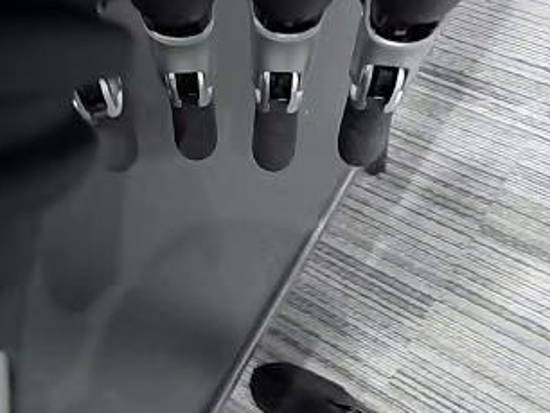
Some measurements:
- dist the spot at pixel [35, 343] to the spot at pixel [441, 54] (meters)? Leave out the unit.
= 0.591
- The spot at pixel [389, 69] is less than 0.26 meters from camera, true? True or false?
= True
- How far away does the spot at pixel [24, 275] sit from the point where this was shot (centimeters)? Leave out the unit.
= 6.7
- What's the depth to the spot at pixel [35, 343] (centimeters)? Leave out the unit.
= 18.1
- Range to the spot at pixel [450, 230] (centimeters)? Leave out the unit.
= 60.7
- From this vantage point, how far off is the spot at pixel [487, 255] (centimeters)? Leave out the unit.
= 59.2
